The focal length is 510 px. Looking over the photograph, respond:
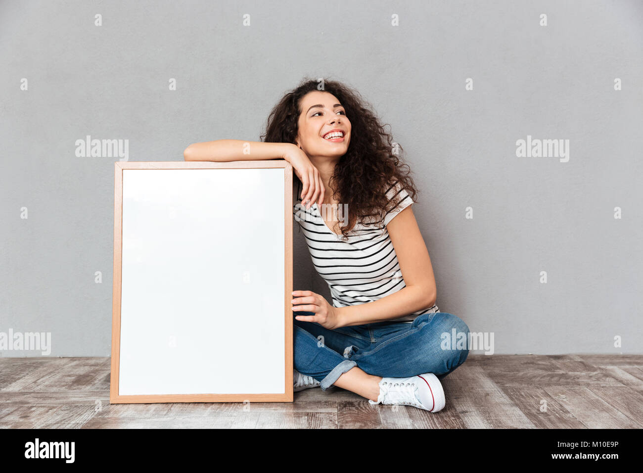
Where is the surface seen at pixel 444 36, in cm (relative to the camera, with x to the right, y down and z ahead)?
(46, -74, 189)

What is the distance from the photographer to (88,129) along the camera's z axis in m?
1.92

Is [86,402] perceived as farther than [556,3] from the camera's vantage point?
No

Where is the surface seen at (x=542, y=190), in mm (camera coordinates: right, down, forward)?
(830, -172, 1912)

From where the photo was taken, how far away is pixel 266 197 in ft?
4.47

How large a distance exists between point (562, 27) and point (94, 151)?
181 cm

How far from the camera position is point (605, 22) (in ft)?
6.21

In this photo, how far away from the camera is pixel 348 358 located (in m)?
1.48

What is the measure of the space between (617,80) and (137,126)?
180 centimetres

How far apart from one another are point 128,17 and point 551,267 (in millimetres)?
1838

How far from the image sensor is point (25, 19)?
1903 millimetres

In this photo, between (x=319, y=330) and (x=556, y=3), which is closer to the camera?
(x=319, y=330)

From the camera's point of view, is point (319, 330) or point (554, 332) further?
point (554, 332)

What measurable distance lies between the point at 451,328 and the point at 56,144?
157cm

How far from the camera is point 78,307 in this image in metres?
1.93

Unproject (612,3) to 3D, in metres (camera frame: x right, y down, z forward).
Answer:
(1.08, -0.87, 1.89)

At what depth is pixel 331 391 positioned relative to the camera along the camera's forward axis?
4.91 ft

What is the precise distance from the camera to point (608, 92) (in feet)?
6.23

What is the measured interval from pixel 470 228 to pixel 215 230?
1.02 metres

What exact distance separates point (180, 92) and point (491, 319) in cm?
145

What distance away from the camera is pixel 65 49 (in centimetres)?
191
